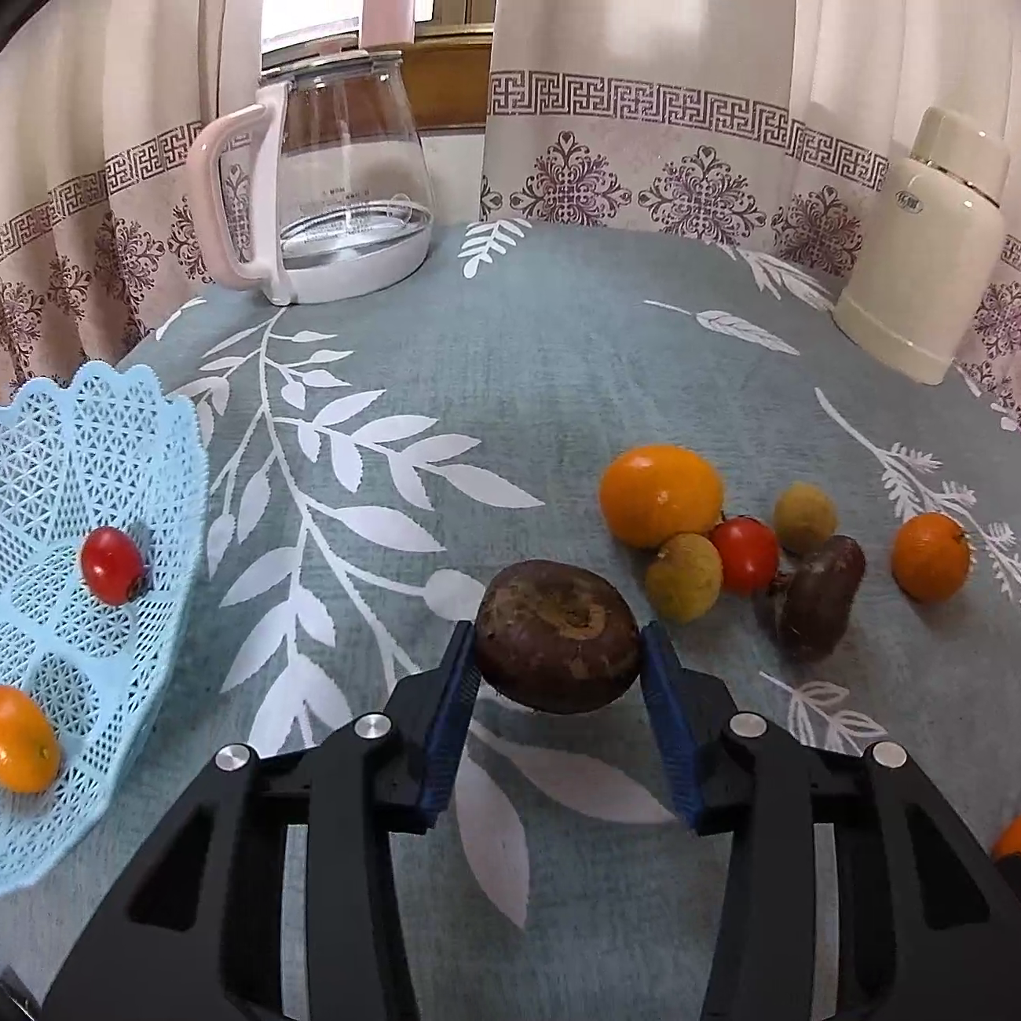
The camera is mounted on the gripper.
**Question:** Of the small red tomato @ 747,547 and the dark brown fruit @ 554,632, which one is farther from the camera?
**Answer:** small red tomato

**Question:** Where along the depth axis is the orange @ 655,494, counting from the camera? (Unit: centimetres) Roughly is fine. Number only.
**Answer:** 16

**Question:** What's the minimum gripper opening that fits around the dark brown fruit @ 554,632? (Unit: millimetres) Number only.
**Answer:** 39

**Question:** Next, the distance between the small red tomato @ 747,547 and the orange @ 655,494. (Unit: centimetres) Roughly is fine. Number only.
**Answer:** 4

